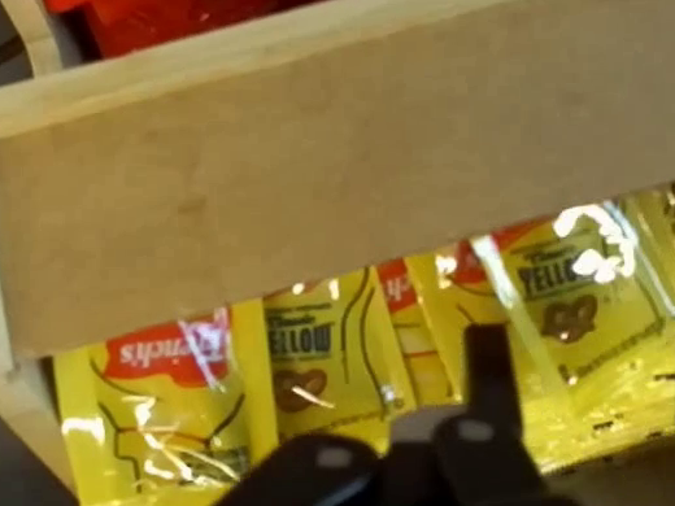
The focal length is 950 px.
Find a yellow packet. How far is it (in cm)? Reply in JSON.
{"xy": [165, 392], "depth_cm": 17.7}
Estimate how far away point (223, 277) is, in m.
0.17
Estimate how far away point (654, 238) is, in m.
0.19
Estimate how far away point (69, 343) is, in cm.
16.4
